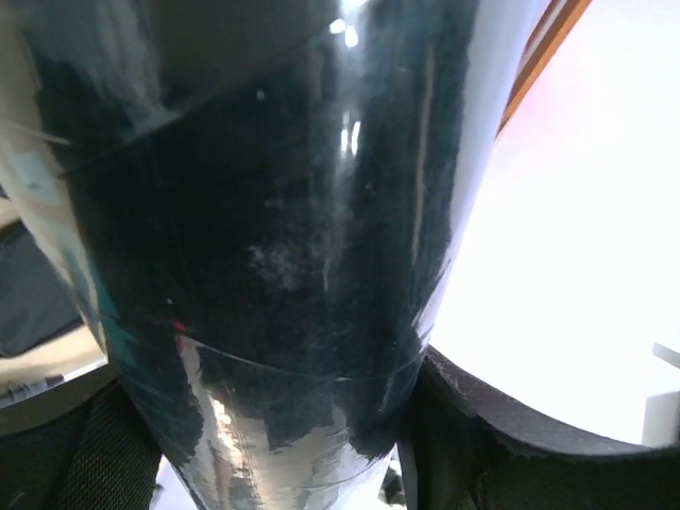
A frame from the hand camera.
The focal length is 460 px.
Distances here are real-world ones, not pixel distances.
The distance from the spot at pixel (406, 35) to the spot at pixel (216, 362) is two inches.
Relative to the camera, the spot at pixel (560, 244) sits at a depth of twenty-nine inches.
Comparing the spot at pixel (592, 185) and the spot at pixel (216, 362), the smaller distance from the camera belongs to the spot at pixel (216, 362).
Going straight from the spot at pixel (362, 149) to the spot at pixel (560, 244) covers thirty inches.
